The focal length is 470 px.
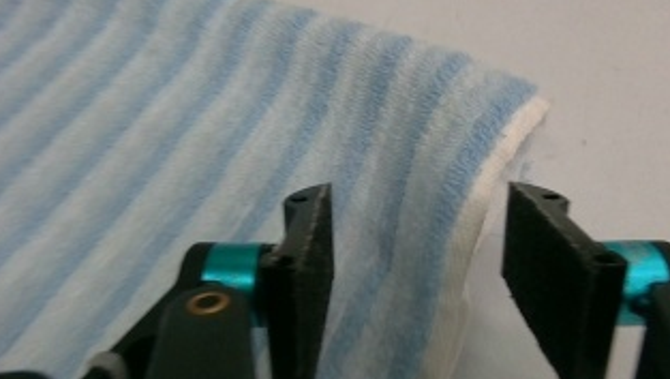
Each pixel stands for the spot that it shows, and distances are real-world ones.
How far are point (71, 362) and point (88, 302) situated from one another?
16mm

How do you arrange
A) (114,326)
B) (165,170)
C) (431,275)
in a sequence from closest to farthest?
(431,275)
(114,326)
(165,170)

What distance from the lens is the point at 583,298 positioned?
6.6 cm

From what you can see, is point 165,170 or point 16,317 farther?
point 165,170

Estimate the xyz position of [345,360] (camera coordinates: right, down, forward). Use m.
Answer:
(0.003, 0.043, 0.114)

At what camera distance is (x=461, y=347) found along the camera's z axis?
110 mm

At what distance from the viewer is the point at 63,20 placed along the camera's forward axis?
7.68 inches

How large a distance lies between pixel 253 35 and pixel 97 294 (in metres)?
0.099

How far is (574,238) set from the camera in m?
0.072

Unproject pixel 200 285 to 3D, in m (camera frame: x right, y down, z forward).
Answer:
(-0.021, 0.015, 0.075)

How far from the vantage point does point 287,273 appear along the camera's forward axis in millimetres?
71

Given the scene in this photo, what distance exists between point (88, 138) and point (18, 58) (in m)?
0.054

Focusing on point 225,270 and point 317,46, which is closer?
point 225,270

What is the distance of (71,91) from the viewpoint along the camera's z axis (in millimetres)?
173

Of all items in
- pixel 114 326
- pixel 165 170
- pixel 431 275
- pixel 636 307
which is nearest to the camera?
pixel 636 307

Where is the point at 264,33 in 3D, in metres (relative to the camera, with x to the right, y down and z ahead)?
(-0.025, -0.055, 0.168)

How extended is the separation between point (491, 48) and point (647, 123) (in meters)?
0.060

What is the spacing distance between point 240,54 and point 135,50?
0.140ft

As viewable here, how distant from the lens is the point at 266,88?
0.164m

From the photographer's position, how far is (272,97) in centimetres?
16.2

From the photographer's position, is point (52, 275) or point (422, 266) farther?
point (52, 275)

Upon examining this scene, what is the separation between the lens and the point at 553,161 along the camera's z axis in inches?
5.57

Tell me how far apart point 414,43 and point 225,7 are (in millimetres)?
81
